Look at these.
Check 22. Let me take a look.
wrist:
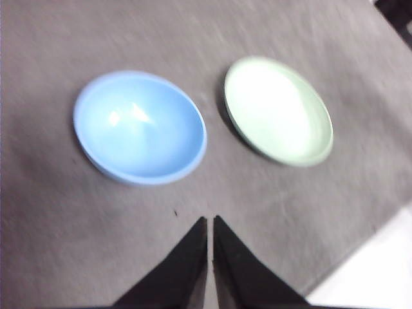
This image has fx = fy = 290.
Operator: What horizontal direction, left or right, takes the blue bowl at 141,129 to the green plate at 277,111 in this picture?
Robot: right
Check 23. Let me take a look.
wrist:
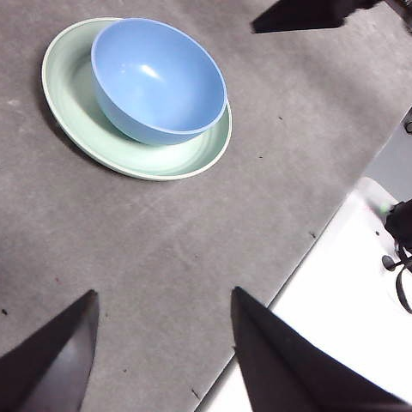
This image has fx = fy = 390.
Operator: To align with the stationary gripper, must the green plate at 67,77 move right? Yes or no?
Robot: Yes
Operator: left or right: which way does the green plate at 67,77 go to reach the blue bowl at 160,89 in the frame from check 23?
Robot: right
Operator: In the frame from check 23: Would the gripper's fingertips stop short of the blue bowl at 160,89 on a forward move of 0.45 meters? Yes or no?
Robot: No
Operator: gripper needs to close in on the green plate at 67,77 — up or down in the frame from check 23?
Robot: up
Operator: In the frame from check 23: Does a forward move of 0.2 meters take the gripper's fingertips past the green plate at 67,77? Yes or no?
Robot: No
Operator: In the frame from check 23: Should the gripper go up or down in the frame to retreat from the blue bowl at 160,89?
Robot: down
